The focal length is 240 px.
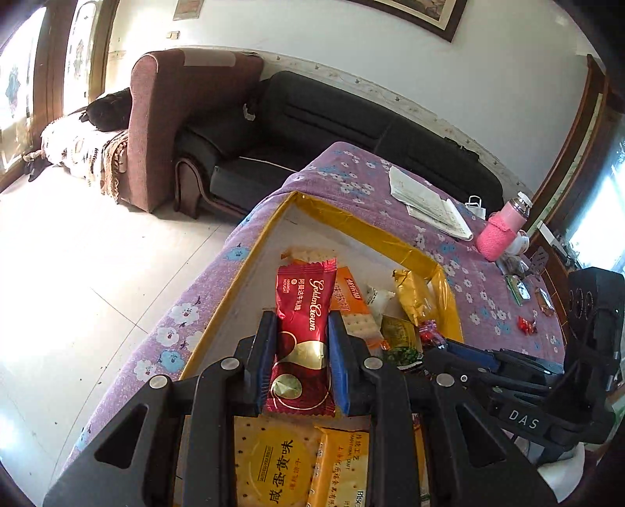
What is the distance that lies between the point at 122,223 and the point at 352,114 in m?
1.555

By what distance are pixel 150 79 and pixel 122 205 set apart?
84.9 centimetres

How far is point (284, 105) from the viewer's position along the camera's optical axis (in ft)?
4.355

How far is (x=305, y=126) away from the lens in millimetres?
1360

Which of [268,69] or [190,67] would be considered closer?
[190,67]

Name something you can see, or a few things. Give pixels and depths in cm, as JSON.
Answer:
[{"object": "sofa", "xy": [312, 116], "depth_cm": 133.8}, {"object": "yellow-rimmed snack box", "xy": [351, 224], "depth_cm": 28.4}, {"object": "pink sleeved bottle", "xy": [504, 230], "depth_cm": 40.6}]

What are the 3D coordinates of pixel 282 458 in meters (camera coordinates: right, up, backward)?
(-0.011, -0.125, -0.108)

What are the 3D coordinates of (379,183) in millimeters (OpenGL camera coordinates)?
(180, 167, -514)

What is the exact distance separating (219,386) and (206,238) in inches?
50.72

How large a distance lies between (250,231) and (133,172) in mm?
1226

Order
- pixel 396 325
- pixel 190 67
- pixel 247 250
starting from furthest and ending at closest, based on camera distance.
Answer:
pixel 190 67, pixel 247 250, pixel 396 325

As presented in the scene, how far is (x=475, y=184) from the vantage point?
4.284 ft

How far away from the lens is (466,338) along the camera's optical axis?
26.9 cm

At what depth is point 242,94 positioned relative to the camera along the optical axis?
1319 mm

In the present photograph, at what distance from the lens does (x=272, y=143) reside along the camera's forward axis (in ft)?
4.595

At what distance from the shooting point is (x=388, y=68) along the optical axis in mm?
1206

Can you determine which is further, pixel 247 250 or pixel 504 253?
pixel 504 253

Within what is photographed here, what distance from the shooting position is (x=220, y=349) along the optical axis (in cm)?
15.4
